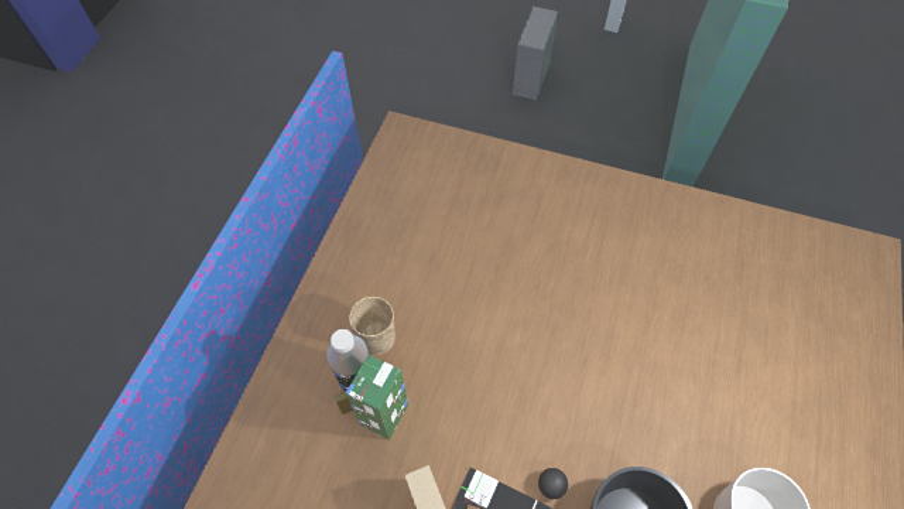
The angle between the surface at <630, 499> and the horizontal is 0°.
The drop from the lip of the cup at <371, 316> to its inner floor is 84 mm.
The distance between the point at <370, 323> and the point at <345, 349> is 185 mm.
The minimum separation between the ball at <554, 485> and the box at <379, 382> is 222 mm.
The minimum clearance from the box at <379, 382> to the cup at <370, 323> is 56 mm.
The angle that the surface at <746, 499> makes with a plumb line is 90°.
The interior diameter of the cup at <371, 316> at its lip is 64 mm.
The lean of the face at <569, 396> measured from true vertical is 90°.
